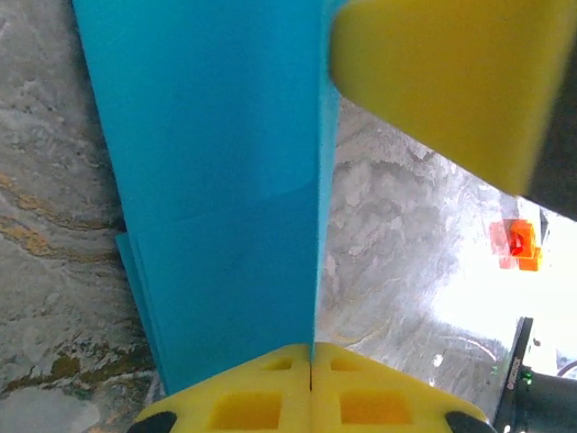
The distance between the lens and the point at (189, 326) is 10.0 centimetres.
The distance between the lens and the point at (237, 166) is 9.1 centimetres.
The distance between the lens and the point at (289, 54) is 8.3 centimetres.
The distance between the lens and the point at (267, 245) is 9.6 centimetres.
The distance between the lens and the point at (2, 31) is 7.6 centimetres.
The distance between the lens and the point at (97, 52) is 8.5 centimetres.
